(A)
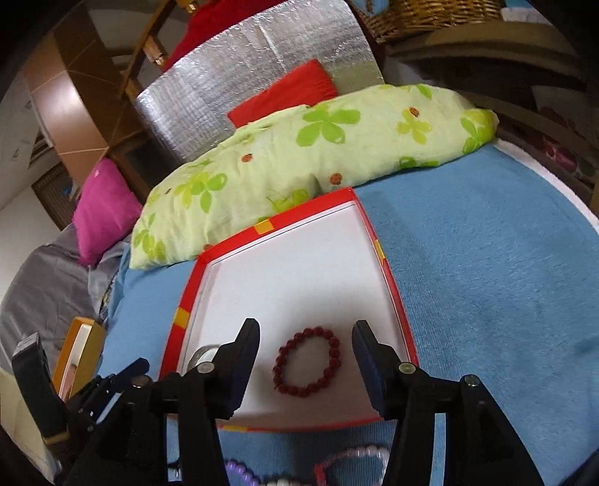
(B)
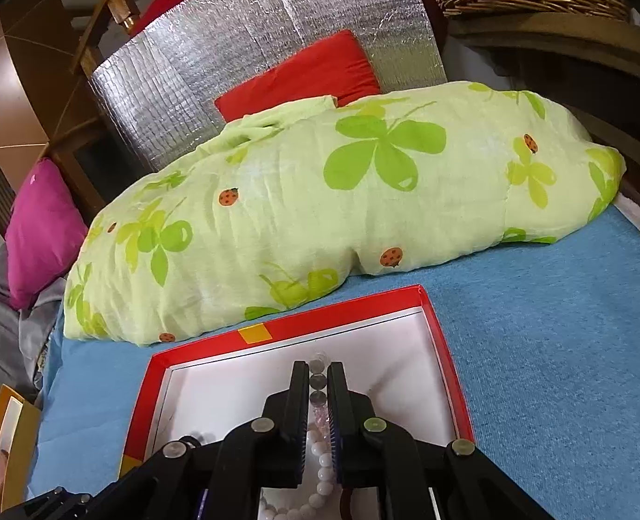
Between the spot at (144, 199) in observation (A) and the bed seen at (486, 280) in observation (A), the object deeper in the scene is the spot at (144, 199) in observation (A).
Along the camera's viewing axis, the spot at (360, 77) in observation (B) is 59 centimetres out.
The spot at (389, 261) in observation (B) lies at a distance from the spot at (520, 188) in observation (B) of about 13 centimetres.
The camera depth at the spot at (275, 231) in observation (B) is 22 centimetres.
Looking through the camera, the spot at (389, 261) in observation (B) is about 22 centimetres away.
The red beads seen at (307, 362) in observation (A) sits 19 centimetres from the camera.
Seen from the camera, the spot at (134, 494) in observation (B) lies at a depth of 4 centimetres.
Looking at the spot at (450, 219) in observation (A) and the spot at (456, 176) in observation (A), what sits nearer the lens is the spot at (450, 219) in observation (A).
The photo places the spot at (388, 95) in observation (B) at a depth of 27 centimetres.
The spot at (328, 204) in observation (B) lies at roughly 21 centimetres from the camera.
